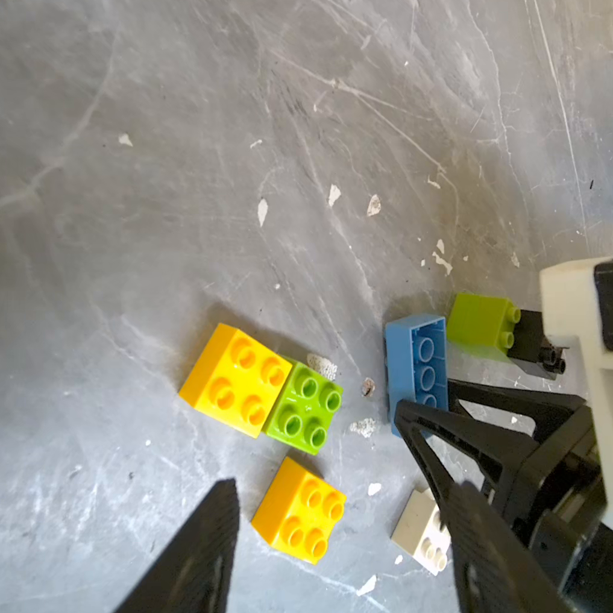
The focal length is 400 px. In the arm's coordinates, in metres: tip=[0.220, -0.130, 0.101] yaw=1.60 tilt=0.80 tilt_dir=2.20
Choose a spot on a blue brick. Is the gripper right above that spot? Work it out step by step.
Blue brick: pixel (416, 335)
Going straight down, the gripper lands at: (207, 411)
Error right in the image ≈ 0.122 m
Error up in the image ≈ 0.012 m
Image right, in the arm's axes = (cos(yaw), sin(yaw)) = (cos(1.60), sin(1.60)) = (-0.029, 1.000)
Image up, in the arm's axes = (-sin(yaw), cos(yaw)) = (-1.000, -0.029)
Move = error right × image right + error up × image up = 0.122 × (-0.029, 1.000) + 0.012 × (-1.000, -0.029) = (-0.016, 0.122) m
Target = tip + move = (0.220, -0.130) + (-0.016, 0.122) = (0.204, -0.008) m
Length of the move = √((-0.016)² + 0.122²) = 0.123 m
Lined up (within 0.02 m)? 0.123 ≥ 0.02, so no
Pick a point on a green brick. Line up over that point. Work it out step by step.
Green brick: pixel (308, 402)
Going straight down, the gripper lands at: (207, 411)
Error right in the image ≈ 0.048 m
Error up in the image ≈ -0.007 m (measured in the arm's xy plane; from this camera angle, the point appears above the landing spot)
Image right, in the arm's axes = (cos(yaw), sin(yaw)) = (cos(1.60), sin(1.60)) = (-0.029, 1.000)
Image up, in the arm's axes = (-sin(yaw), cos(yaw)) = (-1.000, -0.029)
Move = error right × image right + error up × image up = 0.048 × (-0.029, 1.000) + (-0.007) × (-1.000, -0.029) = (0.006, 0.048) m
Target = tip + move = (0.220, -0.130) + (0.006, 0.048) = (0.226, -0.082) m
Length of the move = √(0.006² + 0.048²) = 0.048 m
Lined up to begin with (within 0.02 m)? 0.048 ≥ 0.02, so no
